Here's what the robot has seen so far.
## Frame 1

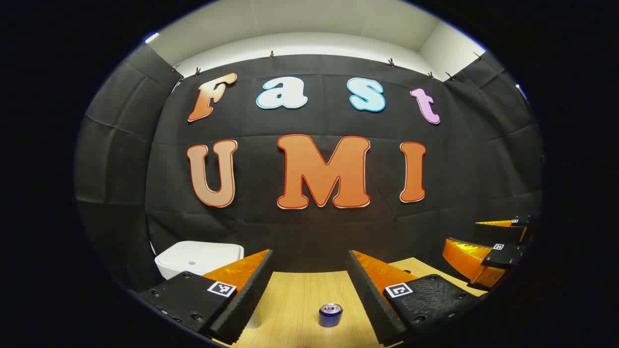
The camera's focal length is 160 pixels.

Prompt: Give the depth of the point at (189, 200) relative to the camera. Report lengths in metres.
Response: 0.636 metres.

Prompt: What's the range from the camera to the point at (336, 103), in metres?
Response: 0.676 metres.

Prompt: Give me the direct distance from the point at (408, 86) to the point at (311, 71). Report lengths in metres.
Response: 0.589 metres.

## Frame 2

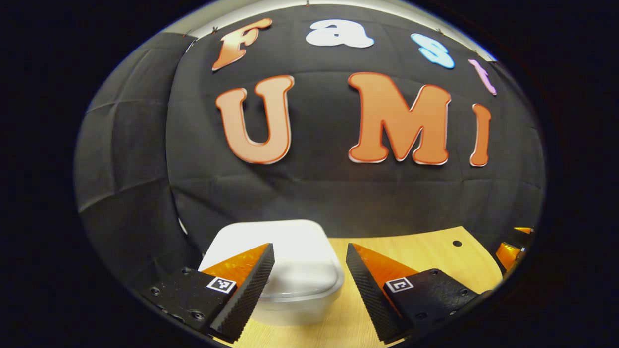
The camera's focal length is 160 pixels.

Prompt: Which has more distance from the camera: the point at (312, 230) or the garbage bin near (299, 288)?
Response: The point at (312, 230).

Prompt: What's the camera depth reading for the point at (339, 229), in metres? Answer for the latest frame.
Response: 0.629 metres.

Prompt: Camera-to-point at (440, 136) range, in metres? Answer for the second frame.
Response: 0.405 metres.

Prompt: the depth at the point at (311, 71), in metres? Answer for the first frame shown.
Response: 0.708 metres.

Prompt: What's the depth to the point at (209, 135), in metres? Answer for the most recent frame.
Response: 0.550 metres.

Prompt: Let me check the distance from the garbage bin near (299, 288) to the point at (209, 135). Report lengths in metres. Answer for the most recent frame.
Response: 0.664 metres.

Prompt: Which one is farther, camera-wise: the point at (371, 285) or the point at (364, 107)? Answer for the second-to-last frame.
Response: The point at (364, 107).

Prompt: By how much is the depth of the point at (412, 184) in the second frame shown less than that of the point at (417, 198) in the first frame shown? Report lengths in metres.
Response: 0.121 metres.

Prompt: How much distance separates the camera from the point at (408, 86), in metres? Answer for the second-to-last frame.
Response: 0.681 metres.

